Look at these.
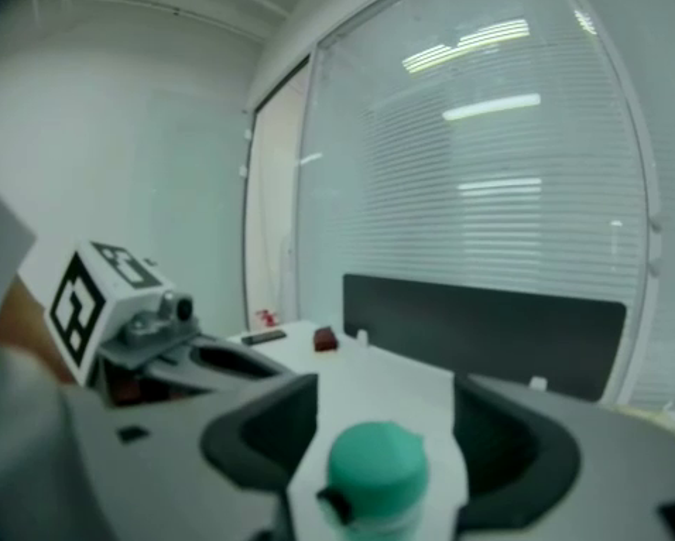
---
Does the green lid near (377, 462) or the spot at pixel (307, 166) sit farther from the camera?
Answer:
The spot at pixel (307, 166)
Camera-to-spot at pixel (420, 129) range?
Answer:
55.4 cm
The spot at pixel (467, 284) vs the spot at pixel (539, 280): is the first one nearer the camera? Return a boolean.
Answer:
False
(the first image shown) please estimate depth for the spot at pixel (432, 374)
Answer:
49.6 cm
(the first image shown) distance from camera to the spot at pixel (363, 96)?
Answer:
72.4 cm
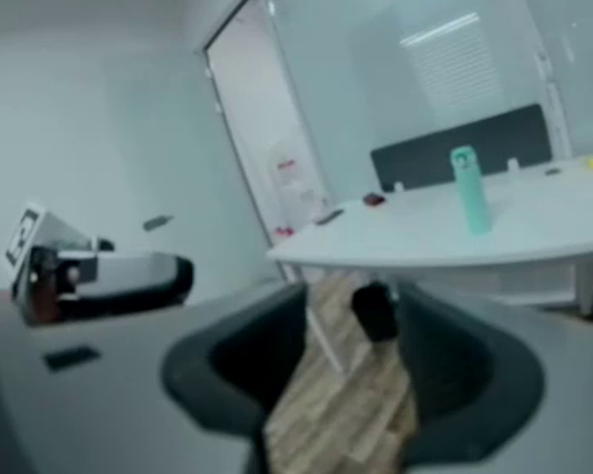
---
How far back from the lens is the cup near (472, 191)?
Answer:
50.8 cm
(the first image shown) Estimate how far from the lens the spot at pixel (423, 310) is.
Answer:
54.3 cm
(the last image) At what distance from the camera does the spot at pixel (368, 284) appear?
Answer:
146.2 cm
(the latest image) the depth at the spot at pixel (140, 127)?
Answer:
170.1 cm
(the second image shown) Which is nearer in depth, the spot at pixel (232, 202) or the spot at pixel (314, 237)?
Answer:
The spot at pixel (314, 237)
